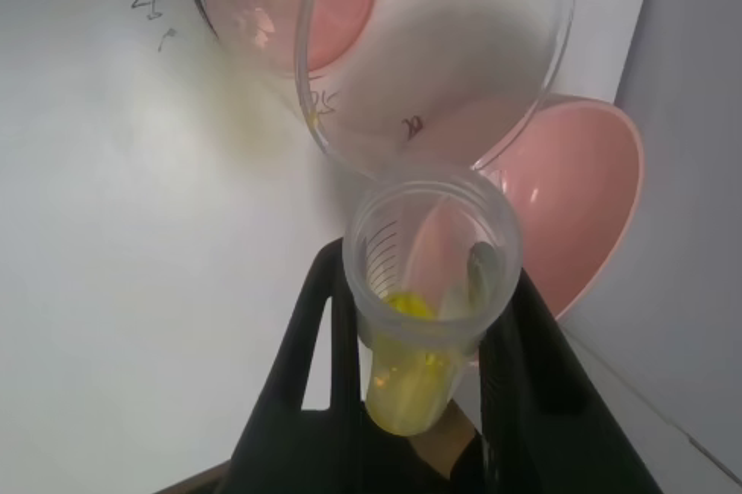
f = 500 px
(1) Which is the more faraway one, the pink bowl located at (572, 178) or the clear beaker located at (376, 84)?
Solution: The pink bowl
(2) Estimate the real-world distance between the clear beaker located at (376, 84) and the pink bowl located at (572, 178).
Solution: 126 mm
